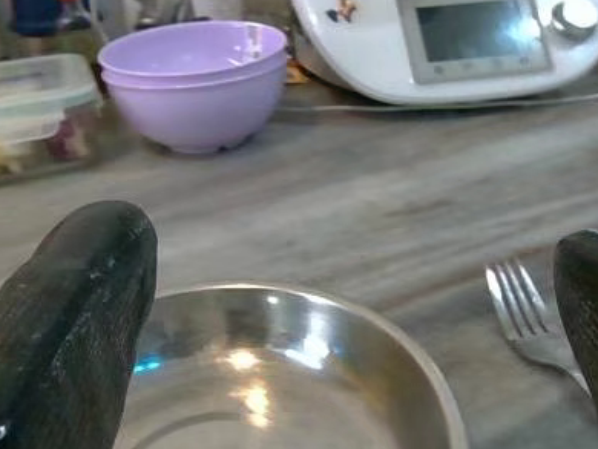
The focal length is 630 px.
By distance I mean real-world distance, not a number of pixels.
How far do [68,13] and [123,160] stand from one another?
206mm

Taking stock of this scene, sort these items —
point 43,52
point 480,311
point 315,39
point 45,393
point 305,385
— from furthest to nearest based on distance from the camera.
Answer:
point 43,52
point 315,39
point 480,311
point 305,385
point 45,393

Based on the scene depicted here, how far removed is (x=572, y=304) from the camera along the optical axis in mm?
96

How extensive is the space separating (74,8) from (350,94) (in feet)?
0.903

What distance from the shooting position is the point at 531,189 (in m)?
0.389

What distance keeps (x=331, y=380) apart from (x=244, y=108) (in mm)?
266

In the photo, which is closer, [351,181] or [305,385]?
[305,385]

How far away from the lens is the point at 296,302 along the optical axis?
0.244 metres

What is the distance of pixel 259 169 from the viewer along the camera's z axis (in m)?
0.443

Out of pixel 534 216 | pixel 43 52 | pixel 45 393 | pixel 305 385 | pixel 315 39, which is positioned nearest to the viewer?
pixel 45 393

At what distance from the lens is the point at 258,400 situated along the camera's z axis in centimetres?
22.9

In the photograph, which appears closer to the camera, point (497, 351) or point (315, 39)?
point (497, 351)

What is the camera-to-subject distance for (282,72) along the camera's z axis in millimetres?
467

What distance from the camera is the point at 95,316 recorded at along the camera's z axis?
74mm

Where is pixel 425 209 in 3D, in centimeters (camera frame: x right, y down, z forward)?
(7.7, -1.0, 37.3)

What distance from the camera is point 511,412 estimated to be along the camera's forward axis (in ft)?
0.743

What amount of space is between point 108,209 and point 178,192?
0.335 m

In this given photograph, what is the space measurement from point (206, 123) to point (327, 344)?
0.822 feet

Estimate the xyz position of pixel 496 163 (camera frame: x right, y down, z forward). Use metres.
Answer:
(0.138, -0.043, 0.428)

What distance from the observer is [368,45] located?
19.57 inches

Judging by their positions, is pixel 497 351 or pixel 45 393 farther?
pixel 497 351

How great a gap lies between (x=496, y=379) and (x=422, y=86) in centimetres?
30.4

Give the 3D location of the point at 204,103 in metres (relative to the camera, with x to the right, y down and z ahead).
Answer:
(-0.065, -0.085, 0.431)
